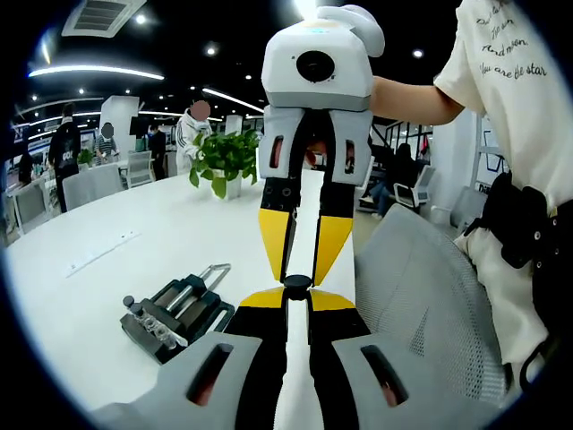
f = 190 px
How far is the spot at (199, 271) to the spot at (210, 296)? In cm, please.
10.4 cm

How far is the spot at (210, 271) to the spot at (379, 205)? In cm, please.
274.2 cm

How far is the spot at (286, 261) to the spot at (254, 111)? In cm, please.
577.0 cm

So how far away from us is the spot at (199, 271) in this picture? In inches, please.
13.1 in

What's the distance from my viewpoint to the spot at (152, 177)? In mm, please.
2384 mm

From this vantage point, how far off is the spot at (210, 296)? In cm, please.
25.0 cm

